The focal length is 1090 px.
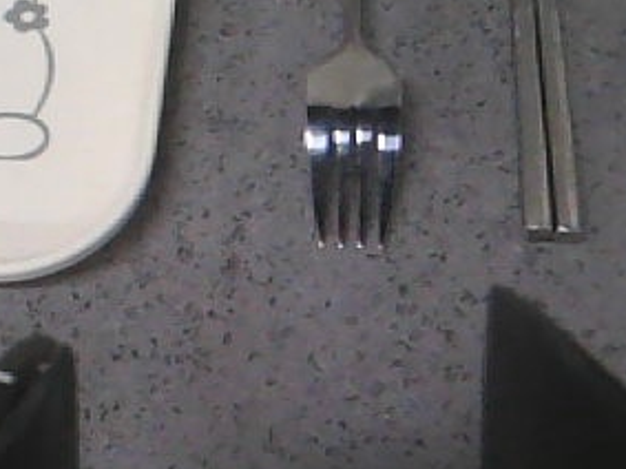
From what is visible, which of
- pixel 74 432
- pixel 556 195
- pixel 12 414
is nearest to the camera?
pixel 12 414

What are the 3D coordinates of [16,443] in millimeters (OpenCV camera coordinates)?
(-25, 17, 93)

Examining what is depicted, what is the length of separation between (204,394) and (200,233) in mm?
39

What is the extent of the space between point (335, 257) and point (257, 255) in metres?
0.019

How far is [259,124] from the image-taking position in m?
0.278

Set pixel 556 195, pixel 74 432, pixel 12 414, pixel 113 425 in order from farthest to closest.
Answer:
1. pixel 556 195
2. pixel 113 425
3. pixel 74 432
4. pixel 12 414

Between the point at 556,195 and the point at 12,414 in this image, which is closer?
the point at 12,414

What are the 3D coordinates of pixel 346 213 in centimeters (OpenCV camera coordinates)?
(0.8, -0.5, 26.8)

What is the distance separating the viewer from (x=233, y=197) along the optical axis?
26.9 cm

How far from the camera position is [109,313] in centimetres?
25.6

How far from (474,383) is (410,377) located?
1.4 cm

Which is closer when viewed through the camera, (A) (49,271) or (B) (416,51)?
(A) (49,271)

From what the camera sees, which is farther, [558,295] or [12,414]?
[558,295]

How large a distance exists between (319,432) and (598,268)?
0.077 m

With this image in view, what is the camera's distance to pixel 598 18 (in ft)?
0.968

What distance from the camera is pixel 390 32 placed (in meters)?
0.292

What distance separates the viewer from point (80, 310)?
0.256 meters

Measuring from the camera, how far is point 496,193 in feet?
0.894

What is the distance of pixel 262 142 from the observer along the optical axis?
0.906 ft

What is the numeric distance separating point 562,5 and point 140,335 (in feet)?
0.474

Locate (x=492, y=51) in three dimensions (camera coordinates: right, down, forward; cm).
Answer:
(4.8, -4.9, 29.0)

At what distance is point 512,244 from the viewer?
26.7 cm

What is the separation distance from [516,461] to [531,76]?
7.55 inches
